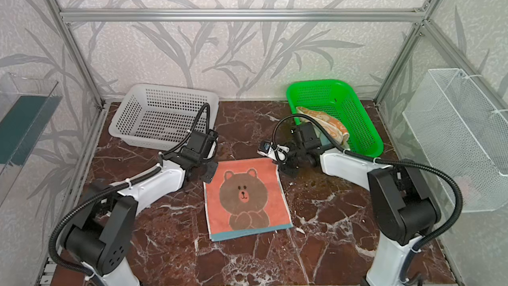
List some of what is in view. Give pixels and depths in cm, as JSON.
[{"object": "aluminium frame rail", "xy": [66, 15], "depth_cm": 95.9}]
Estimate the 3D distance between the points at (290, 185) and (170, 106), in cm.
56.0
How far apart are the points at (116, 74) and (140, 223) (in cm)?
60.3
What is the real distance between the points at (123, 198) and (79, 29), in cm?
78.3
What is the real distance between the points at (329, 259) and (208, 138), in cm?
49.9
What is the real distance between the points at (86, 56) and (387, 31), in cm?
109.9
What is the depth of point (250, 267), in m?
0.823
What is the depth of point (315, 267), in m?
0.825
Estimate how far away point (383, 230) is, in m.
0.540
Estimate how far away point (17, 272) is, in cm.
80.5
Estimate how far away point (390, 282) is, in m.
0.611
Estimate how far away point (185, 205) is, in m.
0.943
